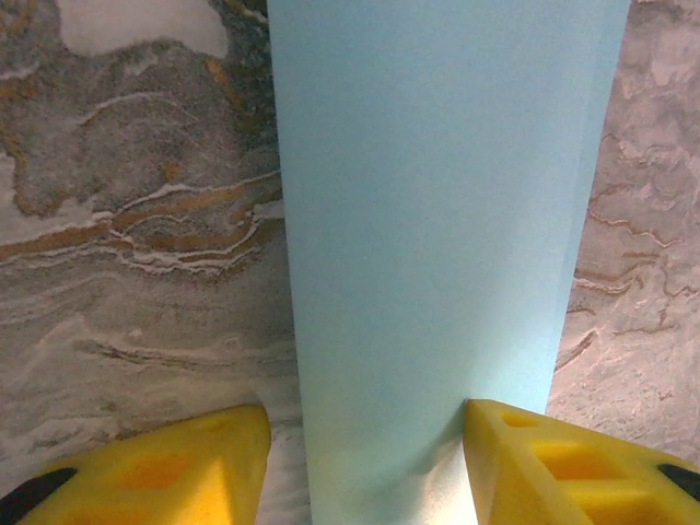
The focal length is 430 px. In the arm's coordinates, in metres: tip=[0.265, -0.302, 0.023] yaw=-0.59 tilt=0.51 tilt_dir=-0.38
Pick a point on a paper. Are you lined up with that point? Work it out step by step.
Paper: at (438, 219)
Spot straight below the gripper: (350, 411)
Error right in the image ≈ 0.018 m
Error up in the image ≈ 0.043 m
Image right, in the arm's axes = (cos(yaw), sin(yaw)) = (cos(-0.59), sin(-0.59)) = (0.831, -0.556)
Image up, in the arm's axes = (-sin(yaw), cos(yaw)) = (0.556, 0.831)
Move = error right * image right + error up * image up = 0.018 * (0.831, -0.556) + 0.043 * (0.556, 0.831) = (0.039, 0.026) m
Goal = tip + move = (0.265, -0.302) + (0.039, 0.026) = (0.304, -0.276) m
Distance to move = sqrt(0.039^2 + 0.026^2) = 0.047 m
Lined up (within 0.02 m)? 0.047 >= 0.02, so no
